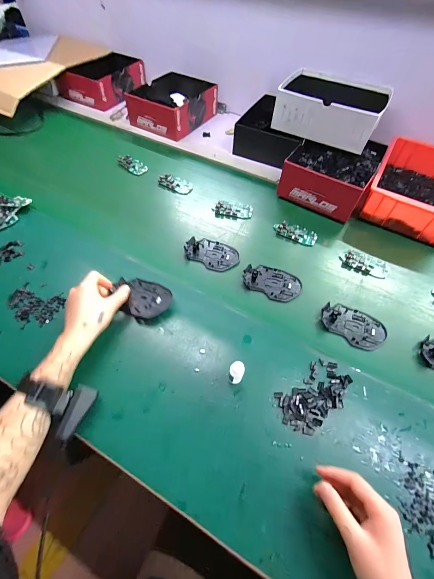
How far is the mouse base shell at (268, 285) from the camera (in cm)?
55.9
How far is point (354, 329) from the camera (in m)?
0.50
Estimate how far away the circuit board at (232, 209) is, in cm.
67.6
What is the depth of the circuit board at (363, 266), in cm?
59.3
